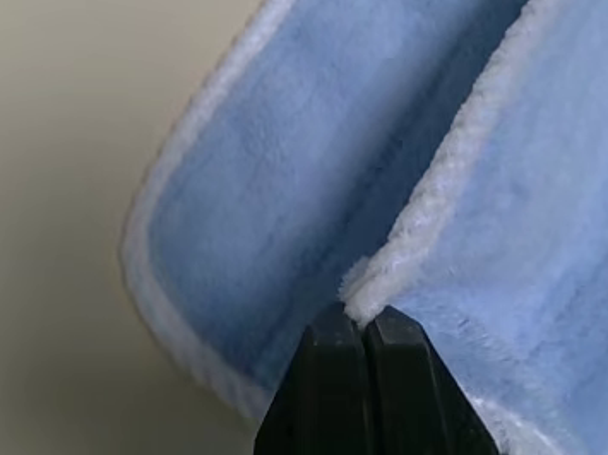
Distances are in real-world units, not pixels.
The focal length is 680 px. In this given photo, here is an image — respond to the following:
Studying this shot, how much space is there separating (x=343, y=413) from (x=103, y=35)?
0.514 feet

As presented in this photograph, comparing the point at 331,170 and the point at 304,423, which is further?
the point at 331,170

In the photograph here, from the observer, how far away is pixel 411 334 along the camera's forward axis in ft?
0.331

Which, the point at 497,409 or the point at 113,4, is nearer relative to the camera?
the point at 497,409

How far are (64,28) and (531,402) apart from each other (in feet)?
0.540

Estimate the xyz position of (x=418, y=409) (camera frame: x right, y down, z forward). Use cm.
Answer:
(1.5, 2.3, 8.5)

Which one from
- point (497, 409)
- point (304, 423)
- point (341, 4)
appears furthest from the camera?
point (341, 4)

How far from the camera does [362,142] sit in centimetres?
16.3

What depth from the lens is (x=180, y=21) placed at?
205 millimetres

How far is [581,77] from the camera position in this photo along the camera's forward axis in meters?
0.158

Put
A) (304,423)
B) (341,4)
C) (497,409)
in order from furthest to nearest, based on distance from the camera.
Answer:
(341,4), (497,409), (304,423)

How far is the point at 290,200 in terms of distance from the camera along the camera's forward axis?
159mm

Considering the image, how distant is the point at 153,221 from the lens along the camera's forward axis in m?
0.160

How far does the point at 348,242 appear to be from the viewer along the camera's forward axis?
15.9cm

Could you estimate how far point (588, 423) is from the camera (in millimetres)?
157

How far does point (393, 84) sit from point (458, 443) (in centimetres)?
10.4

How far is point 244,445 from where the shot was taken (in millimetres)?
176

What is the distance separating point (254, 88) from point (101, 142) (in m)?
0.056

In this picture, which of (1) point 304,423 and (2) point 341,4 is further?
(2) point 341,4

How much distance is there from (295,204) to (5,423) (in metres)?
0.097

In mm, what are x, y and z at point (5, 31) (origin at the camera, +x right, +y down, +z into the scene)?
(-88, -58, 200)

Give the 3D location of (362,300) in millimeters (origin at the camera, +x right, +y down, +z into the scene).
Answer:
(9, 12, 111)
